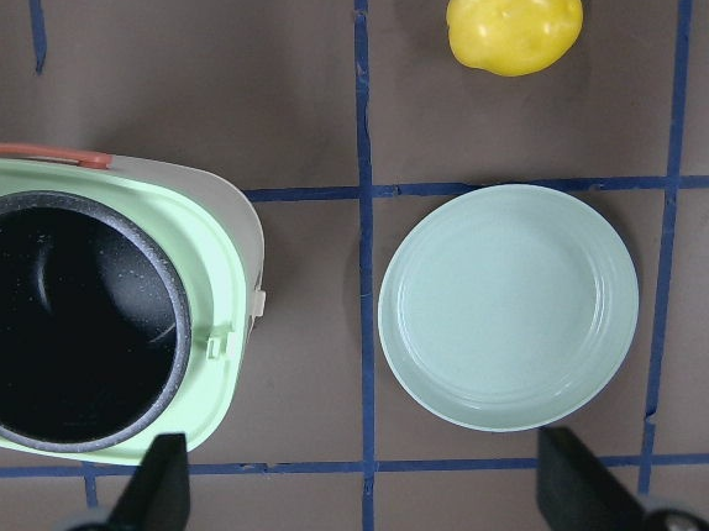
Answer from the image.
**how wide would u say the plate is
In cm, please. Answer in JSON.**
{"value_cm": 20.3}

